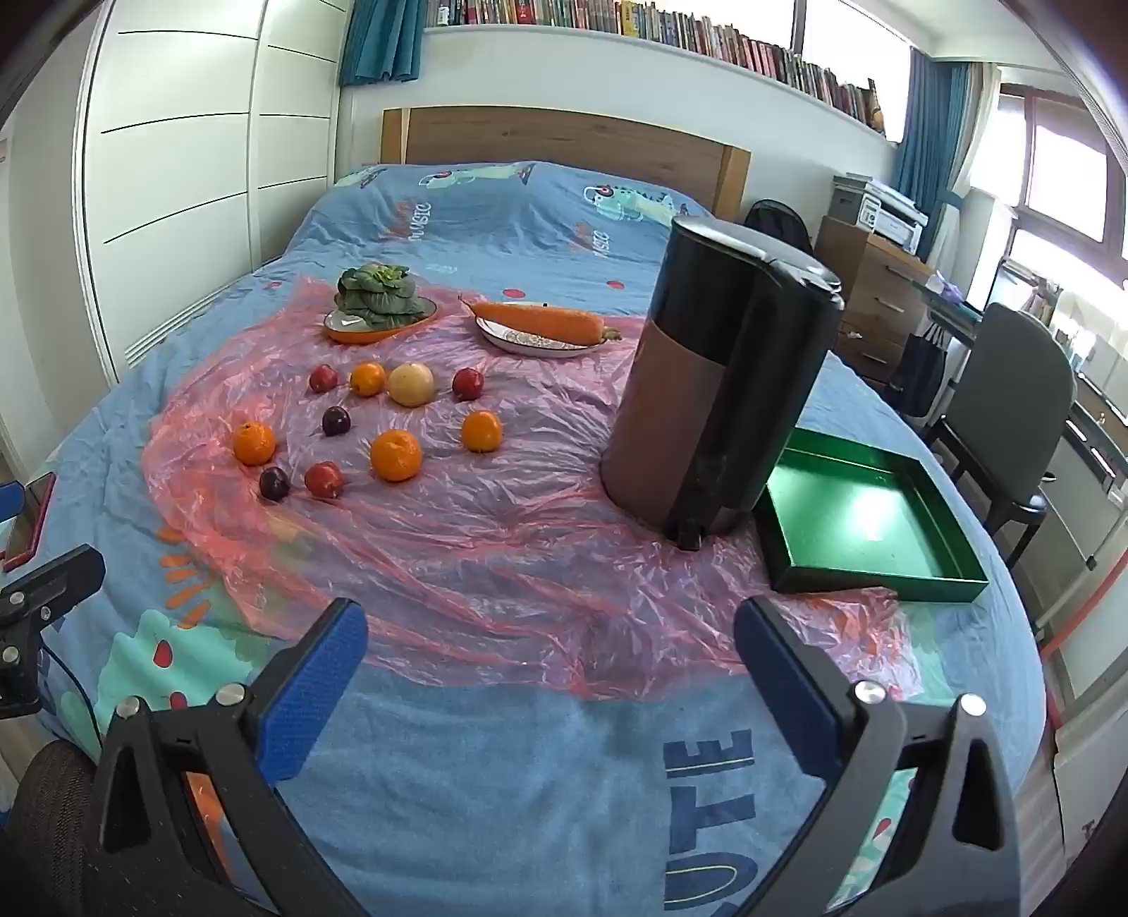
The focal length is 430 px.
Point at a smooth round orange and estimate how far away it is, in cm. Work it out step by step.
Pixel: (393, 456)
Endpoints: (396, 429), (396, 482)
Size in the image = 482 − 429 = 53 px
Physical size ≈ 4.5 cm
Depth = focal length × physical size / size in the image = 430 × 4.5 / 53 = 36.5 cm
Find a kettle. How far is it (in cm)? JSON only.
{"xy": [742, 319], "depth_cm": 23.3}
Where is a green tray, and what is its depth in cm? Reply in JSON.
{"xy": [847, 513], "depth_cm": 38.5}
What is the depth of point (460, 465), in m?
0.371
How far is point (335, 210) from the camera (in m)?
1.037
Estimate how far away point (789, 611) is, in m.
0.273
